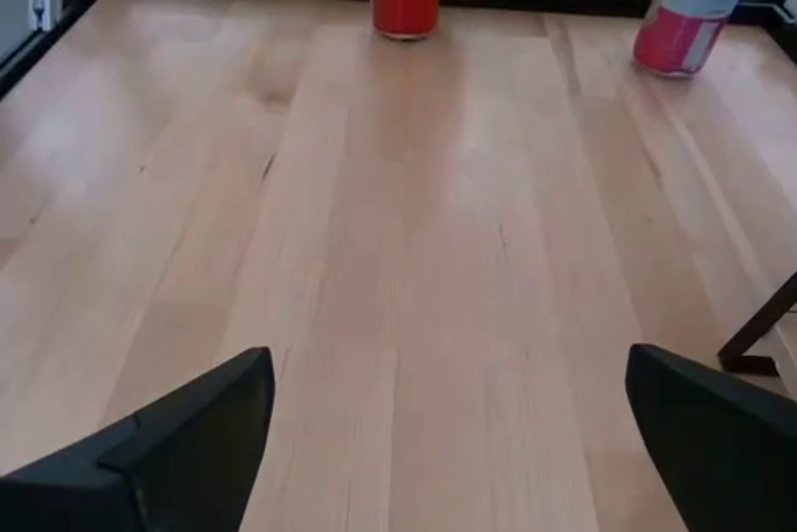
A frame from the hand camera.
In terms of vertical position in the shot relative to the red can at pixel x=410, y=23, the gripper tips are further down.
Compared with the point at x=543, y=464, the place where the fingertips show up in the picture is higher.
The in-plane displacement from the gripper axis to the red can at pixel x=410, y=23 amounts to 0.2 centimeters left and 11.7 centimeters up.
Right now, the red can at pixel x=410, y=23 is 44.8 centimeters from the gripper tips.
